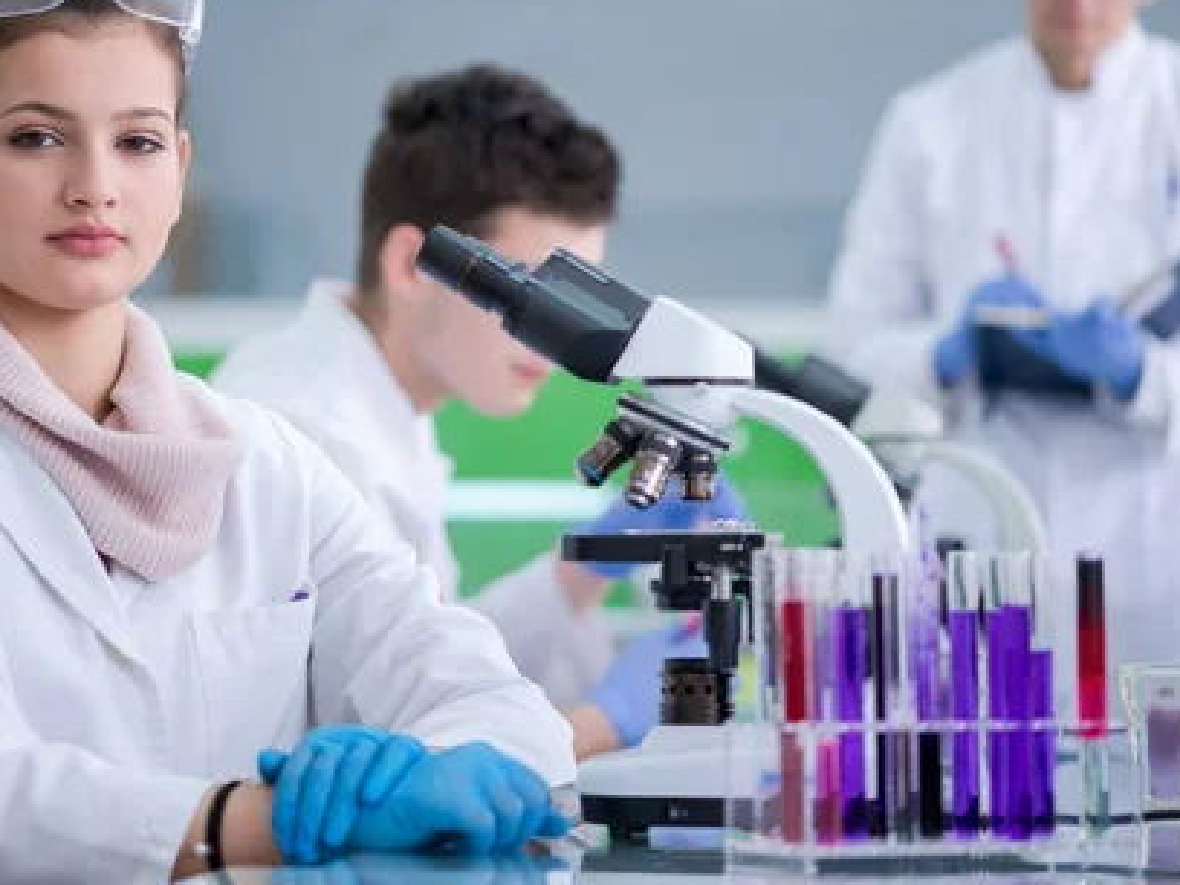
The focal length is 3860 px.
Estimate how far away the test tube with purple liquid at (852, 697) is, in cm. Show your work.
Endpoints: (852, 563), (851, 838)
True size ≈ 13.7 cm
Apparent size = sqrt((852 - 851)^2 + (838 - 563)^2) = 275 px
Distance = focal length * true size / apparent size = 3860 * 13.7 / 275 = 192.3 cm
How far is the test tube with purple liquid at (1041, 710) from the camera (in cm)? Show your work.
Endpoints: (1039, 564), (1044, 830)
True size ≈ 13.4 cm
Apparent size = sqrt((1044 - 1039)^2 + (830 - 564)^2) = 266 px
Distance = focal length * true size / apparent size = 3860 * 13.4 / 266 = 194.5 cm
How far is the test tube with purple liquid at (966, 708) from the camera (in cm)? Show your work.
Endpoints: (963, 552), (965, 832)
True size ≈ 14.0 cm
Apparent size = sqrt((965 - 963)^2 + (832 - 552)^2) = 280 px
Distance = focal length * true size / apparent size = 3860 * 14.0 / 280 = 193.0 cm
